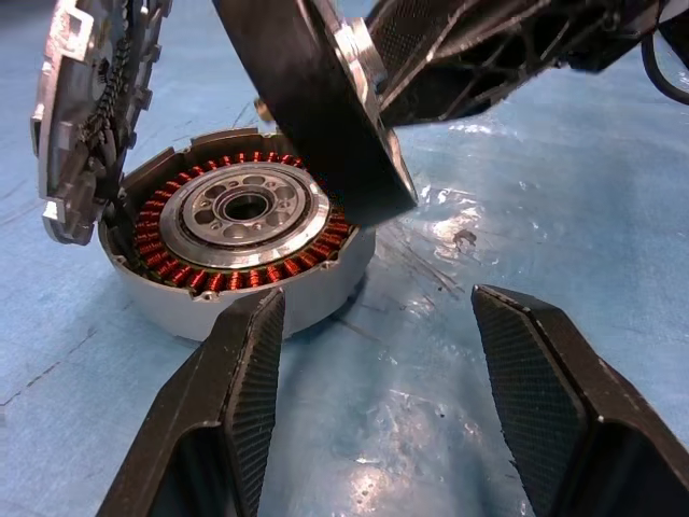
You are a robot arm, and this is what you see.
> Depth to the copper-wound round motor housing at <242, 247>, please. (Unit: cm) A rough figure will do. Digits only.
13
> What's the camera depth reading for the spot at pixel <86, 218>, in cm? A rough figure will do. Digits only.
12
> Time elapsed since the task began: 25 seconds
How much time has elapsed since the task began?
25 seconds have elapsed since the task began.
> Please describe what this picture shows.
A round metal motor part with a ring of copper windings rests on a worn blue surface, with a notched metal part and a black mechanical arm above it and two dark gripper fingers in the foreground.
> How far from the spot at pixel <228, 164> is the point at <90, 97>, in cm? A rough figure will do. Digits only.
7
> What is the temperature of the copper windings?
The temperature of the windings cannot be determined from the photo.
> Looking at this photo, what's the depth of the point at <90, 97>, in cm? A rough figure will do. Digits only.
10
